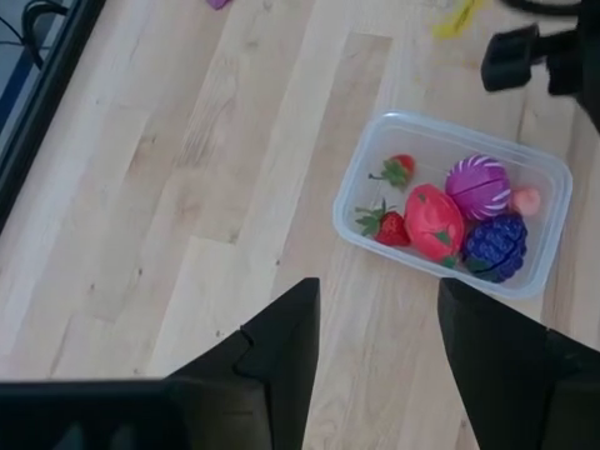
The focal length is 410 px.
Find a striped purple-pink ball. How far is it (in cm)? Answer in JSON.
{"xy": [476, 183], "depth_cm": 32.6}
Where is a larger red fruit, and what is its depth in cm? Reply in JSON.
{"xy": [435, 223], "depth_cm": 31.9}
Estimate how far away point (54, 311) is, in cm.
39.2
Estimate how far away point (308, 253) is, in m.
0.378
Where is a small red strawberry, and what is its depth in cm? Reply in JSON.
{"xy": [399, 166], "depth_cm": 37.2}
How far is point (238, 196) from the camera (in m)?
0.399
